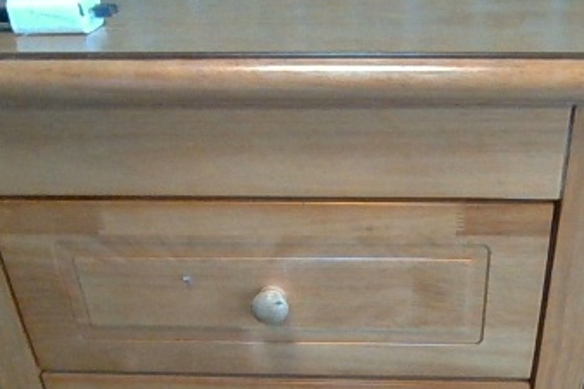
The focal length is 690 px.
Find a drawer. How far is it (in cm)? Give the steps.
Position in the image: (125, 287)
Edge pixels: (11, 284), (542, 291)
Apparent span = √((542 − 11)² + (291 − 284)²) = 531 px
Physical span ≈ 36.7 cm
Depth = focal length × physical span ÷ apparent span = 690 × 36.7 ÷ 531 = 47.7 cm
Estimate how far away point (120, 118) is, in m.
0.41
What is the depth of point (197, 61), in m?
0.39
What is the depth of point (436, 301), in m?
0.47
